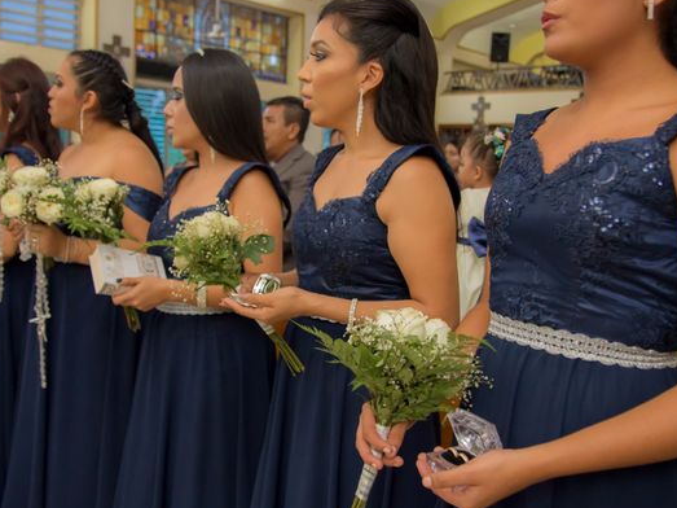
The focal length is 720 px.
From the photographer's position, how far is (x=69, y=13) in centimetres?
852

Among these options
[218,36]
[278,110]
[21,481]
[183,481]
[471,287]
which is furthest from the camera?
[218,36]

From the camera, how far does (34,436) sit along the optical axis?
8.15 ft

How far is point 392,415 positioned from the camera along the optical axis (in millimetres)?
1212

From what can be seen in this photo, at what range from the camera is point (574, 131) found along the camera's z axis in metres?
1.23

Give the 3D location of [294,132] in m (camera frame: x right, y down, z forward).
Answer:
(-0.31, -0.86, 5.10)

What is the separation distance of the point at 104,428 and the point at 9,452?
53cm

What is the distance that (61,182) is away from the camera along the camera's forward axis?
2403 mm

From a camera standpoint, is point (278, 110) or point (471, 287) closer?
point (471, 287)

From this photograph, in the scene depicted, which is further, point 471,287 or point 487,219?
point 471,287

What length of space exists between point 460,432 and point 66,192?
166cm

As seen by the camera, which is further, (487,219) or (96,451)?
(96,451)

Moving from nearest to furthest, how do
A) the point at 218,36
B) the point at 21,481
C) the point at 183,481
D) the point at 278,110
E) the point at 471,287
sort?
1. the point at 183,481
2. the point at 21,481
3. the point at 471,287
4. the point at 278,110
5. the point at 218,36

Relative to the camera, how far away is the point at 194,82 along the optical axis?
7.65ft

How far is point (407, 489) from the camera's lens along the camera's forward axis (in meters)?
1.66

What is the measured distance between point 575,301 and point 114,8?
8.66 m

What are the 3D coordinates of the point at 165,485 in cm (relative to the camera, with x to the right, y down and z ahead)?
(-52, 70, 214)

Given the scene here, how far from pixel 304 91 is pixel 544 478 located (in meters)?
1.21

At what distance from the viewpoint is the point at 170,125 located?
2.43m

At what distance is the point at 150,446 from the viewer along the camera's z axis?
2.17 meters

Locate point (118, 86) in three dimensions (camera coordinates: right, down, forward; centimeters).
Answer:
(-88, -67, 284)

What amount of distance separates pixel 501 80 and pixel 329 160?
1287cm

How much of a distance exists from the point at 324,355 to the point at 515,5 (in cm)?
1287
